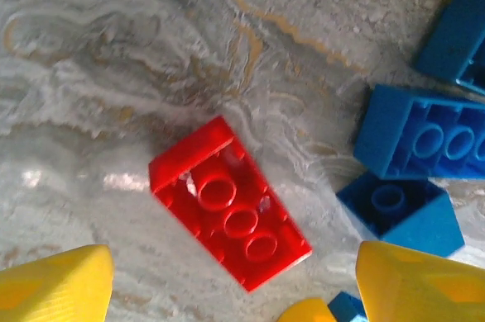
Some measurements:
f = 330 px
Q: Based on the wrist camera image, which vertical direction must the end effector shift to point directly at the yellow scrap @ (307, 321)?
down

Which way is the yellow scrap @ (307, 321) from the gripper, left or right?
right

How far vertically does the red rectangular brick @ (228, 205) sit from the gripper's forward line, in the gripper's own frame? [centimetres] Positive means down.
-0.4

From the fingertips, how far forward (along the gripper axis) is the yellow scrap @ (307, 321)? [centimetres]
4.2

